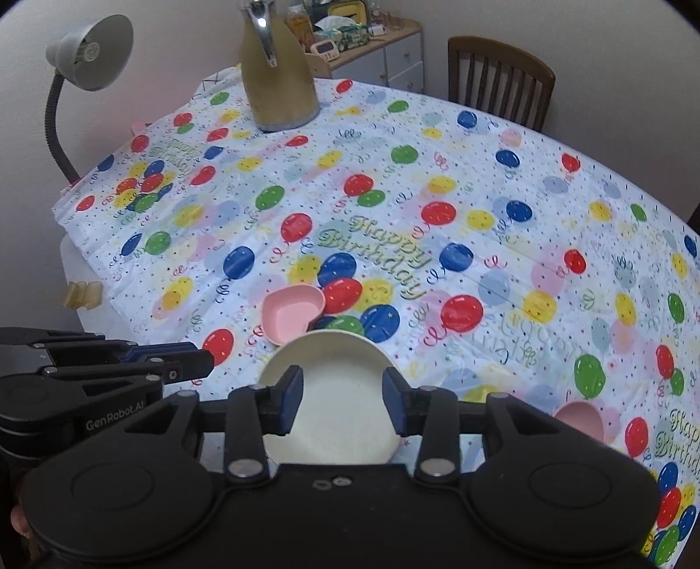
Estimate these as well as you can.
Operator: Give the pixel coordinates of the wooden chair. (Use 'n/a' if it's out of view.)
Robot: (499, 79)
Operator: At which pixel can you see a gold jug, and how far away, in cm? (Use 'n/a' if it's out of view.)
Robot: (280, 83), 50 cm
